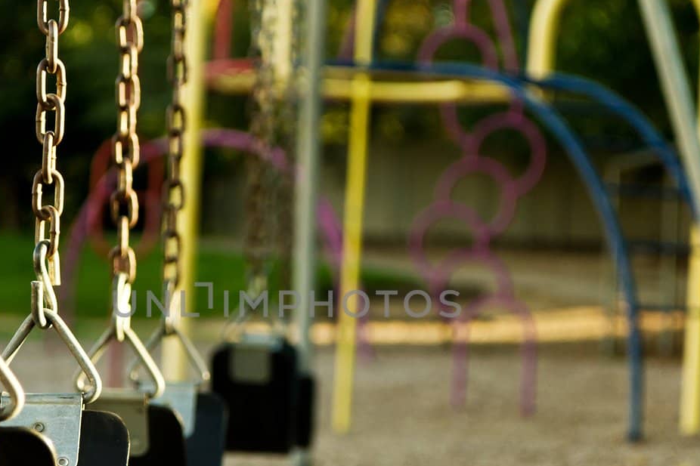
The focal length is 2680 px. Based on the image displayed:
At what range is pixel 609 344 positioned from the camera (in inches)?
864

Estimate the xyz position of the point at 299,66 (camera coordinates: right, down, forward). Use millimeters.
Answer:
(-201, -665, 10745)

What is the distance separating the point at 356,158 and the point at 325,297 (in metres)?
16.3

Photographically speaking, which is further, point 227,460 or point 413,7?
point 413,7

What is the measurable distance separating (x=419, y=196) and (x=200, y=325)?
31483 millimetres

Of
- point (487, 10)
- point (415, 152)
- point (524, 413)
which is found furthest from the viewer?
point (415, 152)

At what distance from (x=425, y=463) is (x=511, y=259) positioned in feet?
116

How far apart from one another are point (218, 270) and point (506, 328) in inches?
421

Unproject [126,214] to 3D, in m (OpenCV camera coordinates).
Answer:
(-0.34, -0.03, 4.08)

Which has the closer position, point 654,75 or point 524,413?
point 524,413

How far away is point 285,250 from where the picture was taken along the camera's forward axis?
340 inches

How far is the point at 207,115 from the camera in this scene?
49.4 metres

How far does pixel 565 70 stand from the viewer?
82.8 feet

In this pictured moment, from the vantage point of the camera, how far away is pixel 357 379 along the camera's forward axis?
18.0 m

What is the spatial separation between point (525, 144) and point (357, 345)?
28.8 metres

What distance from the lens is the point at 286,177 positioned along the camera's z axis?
872 centimetres

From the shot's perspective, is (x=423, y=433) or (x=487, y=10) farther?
(x=487, y=10)

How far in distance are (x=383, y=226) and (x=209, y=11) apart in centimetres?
4211

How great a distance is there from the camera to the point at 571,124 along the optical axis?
33.0 meters

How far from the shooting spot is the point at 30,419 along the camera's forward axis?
3529mm

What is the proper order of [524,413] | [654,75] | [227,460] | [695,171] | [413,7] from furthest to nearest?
[413,7] > [654,75] > [524,413] > [227,460] > [695,171]

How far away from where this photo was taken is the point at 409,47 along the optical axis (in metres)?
46.6

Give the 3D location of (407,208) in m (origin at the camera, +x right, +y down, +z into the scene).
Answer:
(1.19, -0.52, 56.26)
